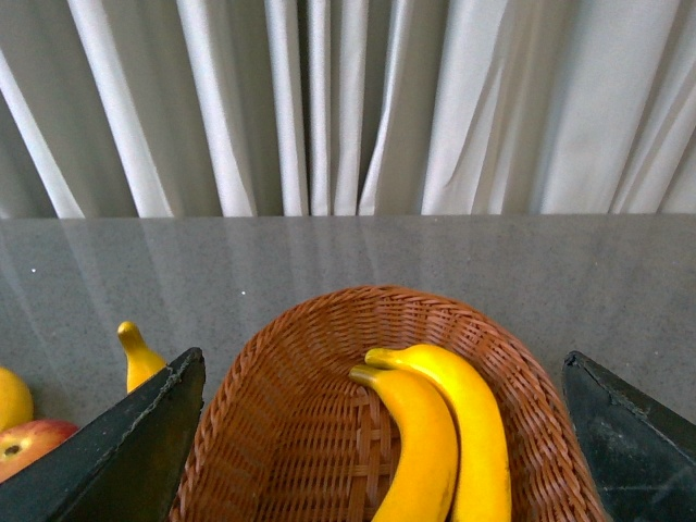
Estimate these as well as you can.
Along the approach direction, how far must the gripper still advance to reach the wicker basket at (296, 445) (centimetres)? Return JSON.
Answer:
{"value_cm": 14.2}
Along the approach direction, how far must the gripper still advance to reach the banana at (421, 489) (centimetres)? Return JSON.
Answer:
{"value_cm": 7.9}
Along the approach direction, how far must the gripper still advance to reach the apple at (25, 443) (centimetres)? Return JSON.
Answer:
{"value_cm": 10.6}
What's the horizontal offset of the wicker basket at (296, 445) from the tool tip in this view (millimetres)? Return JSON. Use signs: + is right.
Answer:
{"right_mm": -48}
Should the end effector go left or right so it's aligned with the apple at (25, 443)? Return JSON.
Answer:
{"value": "left"}
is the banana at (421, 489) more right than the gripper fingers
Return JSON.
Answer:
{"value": true}
